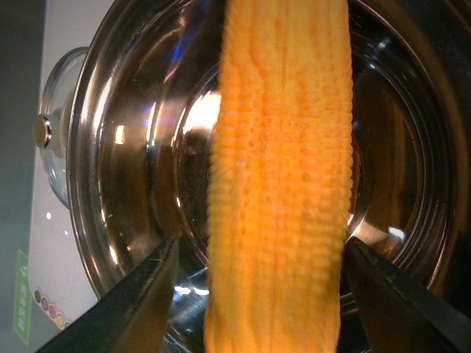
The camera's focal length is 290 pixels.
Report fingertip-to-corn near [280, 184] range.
3 cm
